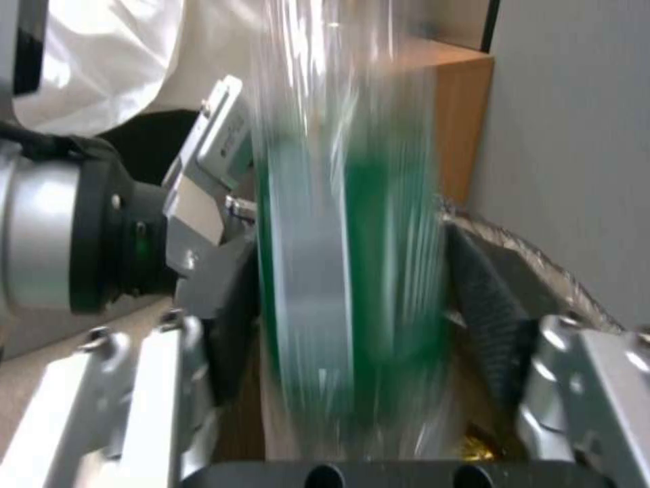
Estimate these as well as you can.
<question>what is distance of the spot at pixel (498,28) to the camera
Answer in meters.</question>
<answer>0.625 m.</answer>
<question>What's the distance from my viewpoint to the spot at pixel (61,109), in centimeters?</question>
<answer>58.4 cm.</answer>
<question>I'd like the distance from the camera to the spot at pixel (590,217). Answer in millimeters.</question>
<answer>588 mm.</answer>
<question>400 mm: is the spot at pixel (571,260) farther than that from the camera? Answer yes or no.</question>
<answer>Yes.</answer>
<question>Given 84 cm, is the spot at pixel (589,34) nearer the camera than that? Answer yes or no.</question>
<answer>Yes.</answer>
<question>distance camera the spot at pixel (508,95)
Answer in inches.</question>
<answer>25.5 in.</answer>
